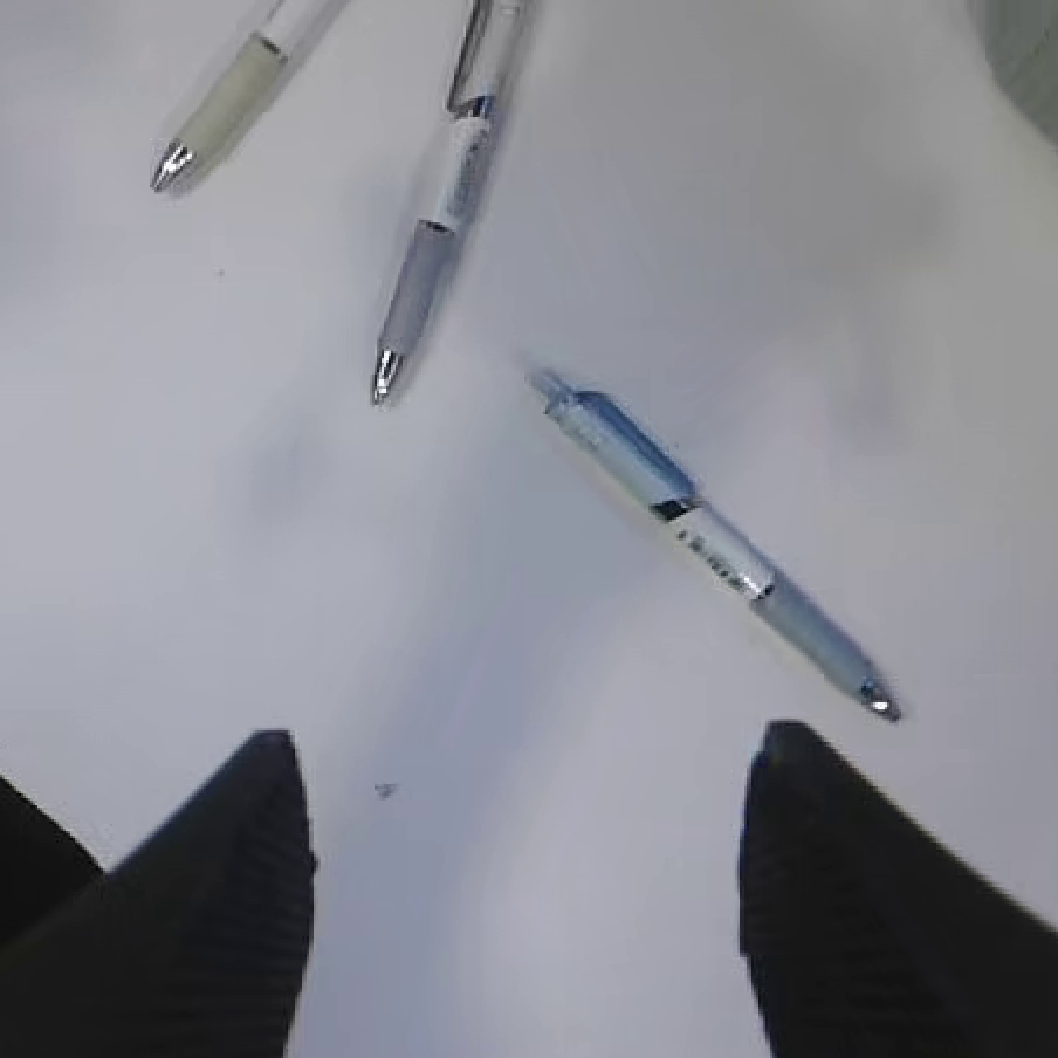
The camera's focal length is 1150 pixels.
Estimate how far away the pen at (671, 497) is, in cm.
34.1
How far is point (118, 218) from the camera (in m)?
0.349
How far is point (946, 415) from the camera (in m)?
0.343
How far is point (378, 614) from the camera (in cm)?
34.7
